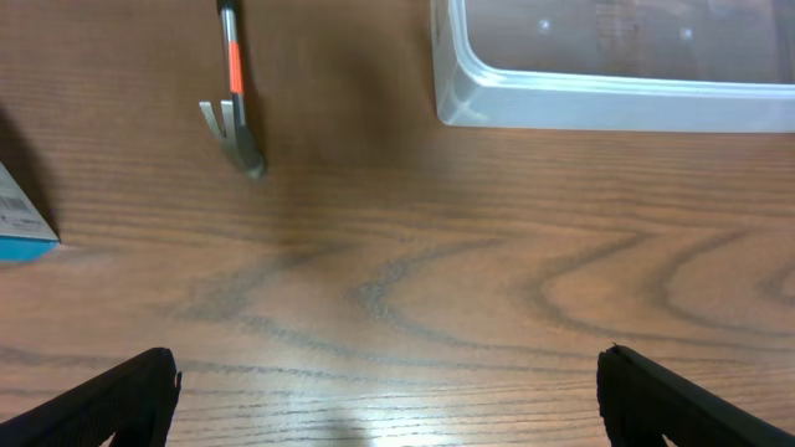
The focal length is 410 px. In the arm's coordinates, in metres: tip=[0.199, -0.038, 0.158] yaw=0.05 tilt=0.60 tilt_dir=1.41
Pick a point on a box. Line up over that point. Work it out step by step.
Box: pixel (29, 240)
Spot straight below the gripper: (361, 308)
Error right in the image ~ -0.184 m
Error up in the image ~ 0.038 m
Image right, in the arm's axes = (cos(yaw), sin(yaw)) = (cos(0.05), sin(0.05)) = (0.999, 0.050)
Image up, in the arm's axes = (-sin(yaw), cos(yaw)) = (-0.050, 0.999)
Move = error right * image right + error up * image up = -0.184 * (0.999, 0.050) + 0.038 * (-0.050, 0.999) = (-0.186, 0.029) m
Target = tip + move = (0.199, -0.038) + (-0.186, 0.029) = (0.013, -0.009) m
Length of the move = sqrt((-0.186)**2 + 0.029**2) = 0.188 m
Already lined up (within 0.02 m)? 0.188 >= 0.02, so no
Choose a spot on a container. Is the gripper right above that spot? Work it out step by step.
Container: pixel (675, 66)
Spot straight below the gripper: (361, 308)
Error right in the image ~ 0.240 m
Error up in the image ~ 0.186 m
Image right, in the arm's axes = (cos(yaw), sin(yaw)) = (cos(0.05), sin(0.05)) = (0.999, 0.050)
Image up, in the arm's axes = (-sin(yaw), cos(yaw)) = (-0.050, 0.999)
Move = error right * image right + error up * image up = 0.240 * (0.999, 0.050) + 0.186 * (-0.050, 0.999) = (0.230, 0.198) m
Target = tip + move = (0.199, -0.038) + (0.230, 0.198) = (0.429, 0.160) m
Length of the move = sqrt(0.230**2 + 0.198**2) = 0.303 m
Lined up (within 0.02 m)? 0.303 >= 0.02, so no
